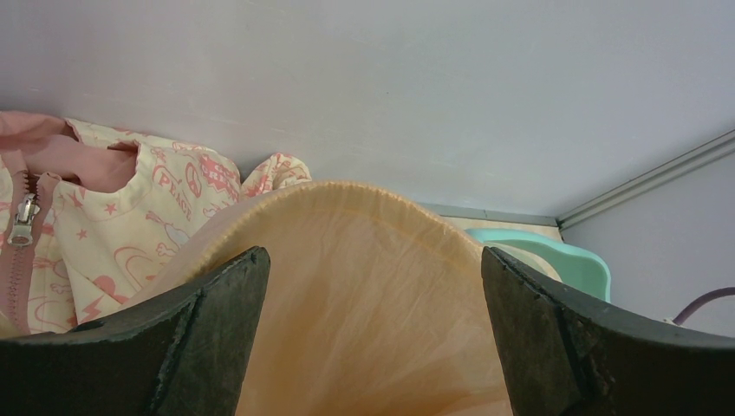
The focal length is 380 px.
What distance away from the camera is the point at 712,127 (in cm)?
64.9

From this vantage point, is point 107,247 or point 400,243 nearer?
point 400,243

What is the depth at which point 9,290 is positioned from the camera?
0.227 m

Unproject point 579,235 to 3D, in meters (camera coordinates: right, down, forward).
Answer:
(0.500, 0.066, 0.905)

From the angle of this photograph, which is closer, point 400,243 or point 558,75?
point 400,243

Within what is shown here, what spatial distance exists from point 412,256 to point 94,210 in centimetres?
19.5

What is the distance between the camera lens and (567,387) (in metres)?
0.082

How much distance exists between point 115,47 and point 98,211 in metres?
0.166

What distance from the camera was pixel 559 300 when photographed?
0.297 feet

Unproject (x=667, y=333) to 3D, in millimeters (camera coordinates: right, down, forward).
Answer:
(53, 23, 67)

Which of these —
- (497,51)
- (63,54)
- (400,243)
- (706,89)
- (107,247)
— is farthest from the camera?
(706,89)

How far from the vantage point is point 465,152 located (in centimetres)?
56.9

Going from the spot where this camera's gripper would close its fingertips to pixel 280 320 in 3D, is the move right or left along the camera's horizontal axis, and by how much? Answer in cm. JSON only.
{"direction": "left", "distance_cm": 5.1}

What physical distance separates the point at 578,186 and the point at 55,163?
0.835 m

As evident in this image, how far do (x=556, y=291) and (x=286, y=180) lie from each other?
16.25 inches

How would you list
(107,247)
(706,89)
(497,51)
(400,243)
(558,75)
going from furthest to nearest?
(706,89), (558,75), (497,51), (107,247), (400,243)

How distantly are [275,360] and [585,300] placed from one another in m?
0.181

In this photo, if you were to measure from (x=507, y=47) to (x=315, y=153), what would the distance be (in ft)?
0.860

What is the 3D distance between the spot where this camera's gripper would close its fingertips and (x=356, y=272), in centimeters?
5.9

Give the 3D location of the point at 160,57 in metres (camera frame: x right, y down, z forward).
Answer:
(-0.188, -0.133, 0.327)

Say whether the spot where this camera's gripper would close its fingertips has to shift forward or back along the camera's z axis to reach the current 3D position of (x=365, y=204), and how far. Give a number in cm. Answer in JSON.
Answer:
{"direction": "forward", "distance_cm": 3.2}

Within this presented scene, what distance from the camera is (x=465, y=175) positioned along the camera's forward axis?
2.083 ft

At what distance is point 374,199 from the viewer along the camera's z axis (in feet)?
0.593

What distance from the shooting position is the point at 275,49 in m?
0.343

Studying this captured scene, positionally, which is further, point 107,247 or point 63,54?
point 63,54

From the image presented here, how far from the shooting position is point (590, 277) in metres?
0.504

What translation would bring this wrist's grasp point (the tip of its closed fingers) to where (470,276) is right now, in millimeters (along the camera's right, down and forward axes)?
(53, 18, 55)
